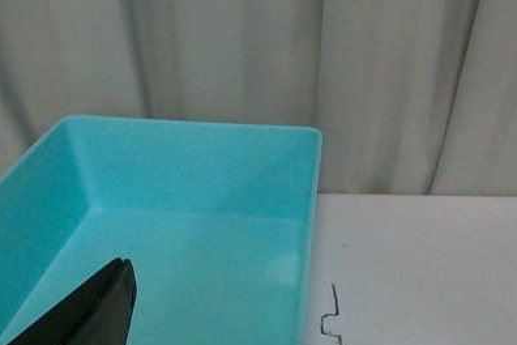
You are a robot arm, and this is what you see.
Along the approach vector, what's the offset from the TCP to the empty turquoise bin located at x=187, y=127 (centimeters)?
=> About 33.8 centimeters.
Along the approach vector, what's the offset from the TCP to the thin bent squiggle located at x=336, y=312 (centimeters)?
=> About 21.8 centimeters.
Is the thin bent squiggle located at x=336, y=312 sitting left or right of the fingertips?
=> Right.
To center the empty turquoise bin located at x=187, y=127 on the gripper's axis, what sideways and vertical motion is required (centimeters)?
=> Left: 9.9 centimeters; down: 14.4 centimeters.
